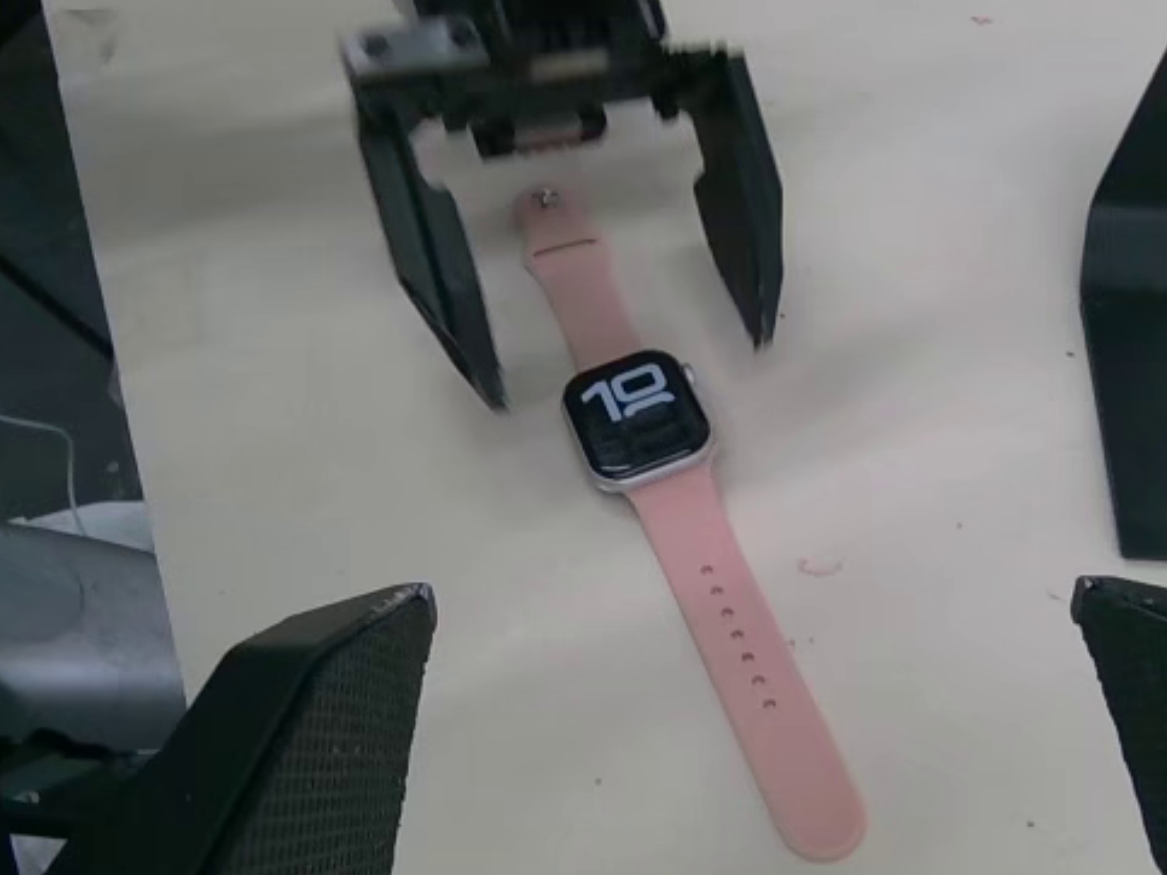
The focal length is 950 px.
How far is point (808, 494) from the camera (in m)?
0.265
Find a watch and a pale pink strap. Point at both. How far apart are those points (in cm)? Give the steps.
Watch: pixel (636, 414), depth: about 25.2 cm
Pale pink strap: pixel (769, 704), depth: about 23.6 cm
Offset across the image: about 8.1 cm
Depth offset = 25.2 - 23.6 = 1.6 cm
Distance = sqrt(offset across the image^2 + depth offset^2) = sqrt(8.1^2 + 1.6^2) = 8.3 cm
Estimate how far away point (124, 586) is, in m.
0.411
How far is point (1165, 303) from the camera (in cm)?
29.6
